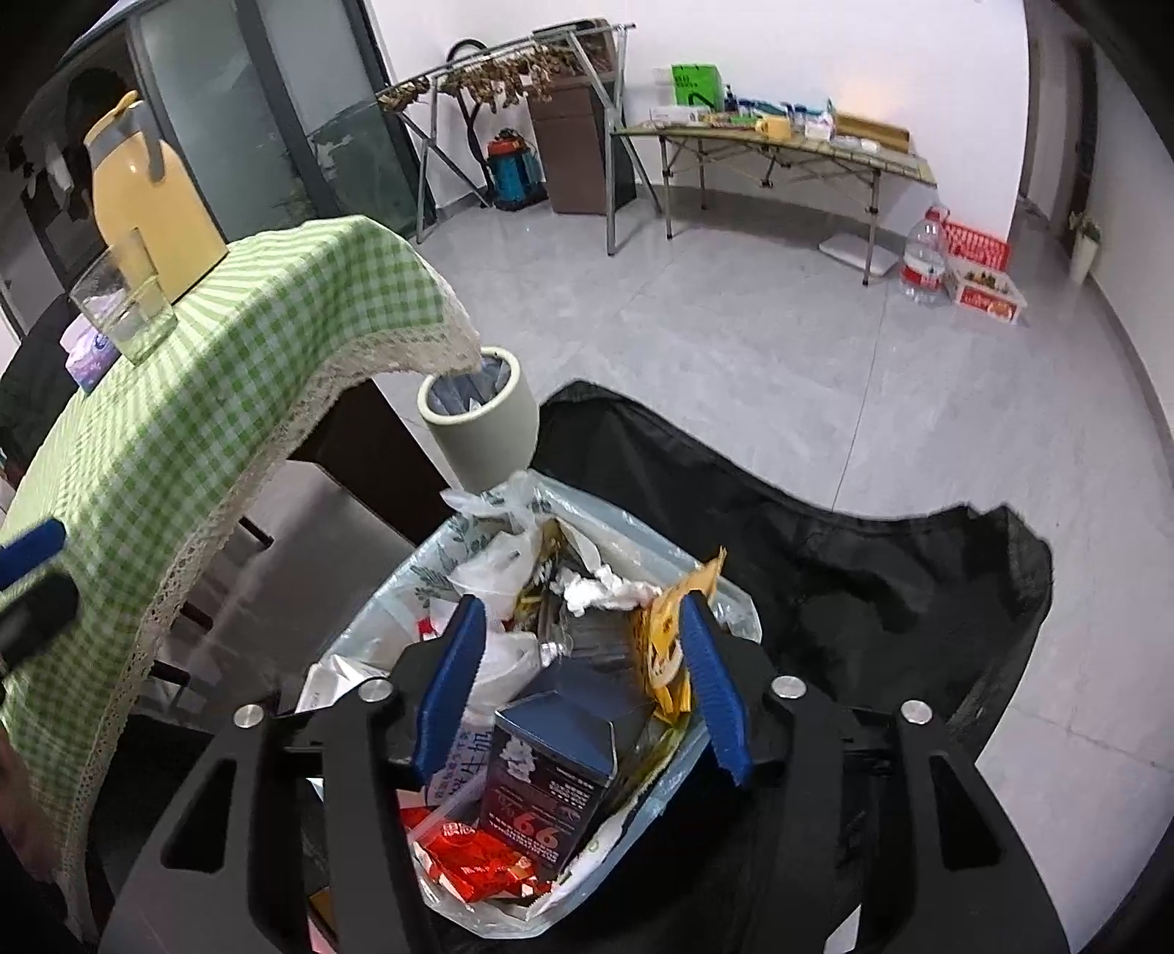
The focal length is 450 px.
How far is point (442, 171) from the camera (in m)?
2.19
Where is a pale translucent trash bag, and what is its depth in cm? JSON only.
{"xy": [389, 602], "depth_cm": 27.0}
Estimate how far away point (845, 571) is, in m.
0.28
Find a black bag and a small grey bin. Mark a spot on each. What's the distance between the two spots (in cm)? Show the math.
Black bag: at (843, 558), depth ≈ 28.8 cm
Small grey bin: at (484, 425), depth ≈ 79.1 cm
Offset across the image ≈ 40.1 cm
Depth offset = 79.1 − 28.8 = 50.3 cm
Straight-line distance = √(offset across the image² + depth offset²) = √(40.1² + 50.3²) = 64.3 cm
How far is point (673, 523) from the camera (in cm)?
39.6
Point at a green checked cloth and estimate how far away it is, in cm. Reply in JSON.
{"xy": [220, 382], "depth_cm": 19.7}
